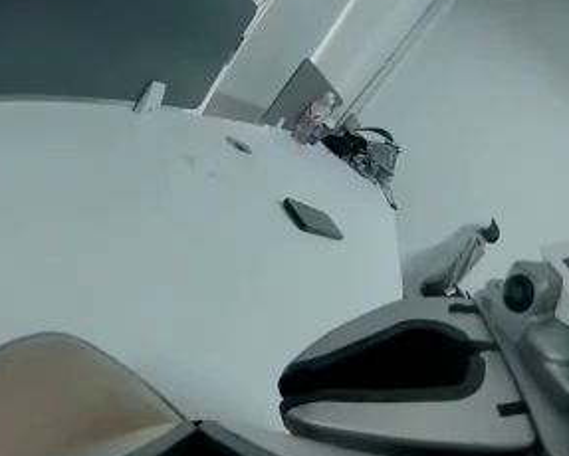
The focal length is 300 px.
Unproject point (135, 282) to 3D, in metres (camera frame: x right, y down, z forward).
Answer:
(-0.108, 0.039, 0.199)

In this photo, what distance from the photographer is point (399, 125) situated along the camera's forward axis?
2.525 meters

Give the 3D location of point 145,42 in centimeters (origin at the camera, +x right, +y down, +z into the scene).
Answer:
(-18.2, -27.9, 38.1)

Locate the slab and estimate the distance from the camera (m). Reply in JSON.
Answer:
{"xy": [314, 215], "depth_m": 0.570}

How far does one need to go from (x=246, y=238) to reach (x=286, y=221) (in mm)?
134

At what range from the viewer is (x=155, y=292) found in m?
0.206

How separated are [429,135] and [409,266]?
108.0 centimetres

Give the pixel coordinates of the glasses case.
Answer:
(42, 393)

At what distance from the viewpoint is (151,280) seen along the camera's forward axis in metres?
0.211

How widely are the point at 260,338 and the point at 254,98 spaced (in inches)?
43.04

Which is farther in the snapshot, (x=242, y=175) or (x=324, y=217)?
(x=324, y=217)

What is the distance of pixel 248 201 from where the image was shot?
0.441 m

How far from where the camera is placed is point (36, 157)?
0.207 m

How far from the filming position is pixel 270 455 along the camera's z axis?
6.9 cm

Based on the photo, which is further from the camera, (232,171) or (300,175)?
(300,175)

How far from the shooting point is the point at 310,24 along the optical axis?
1118mm

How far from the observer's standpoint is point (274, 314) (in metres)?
0.290

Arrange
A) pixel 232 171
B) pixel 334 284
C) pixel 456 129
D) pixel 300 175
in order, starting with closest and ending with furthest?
1. pixel 334 284
2. pixel 232 171
3. pixel 300 175
4. pixel 456 129

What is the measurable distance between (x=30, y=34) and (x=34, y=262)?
27.5 cm
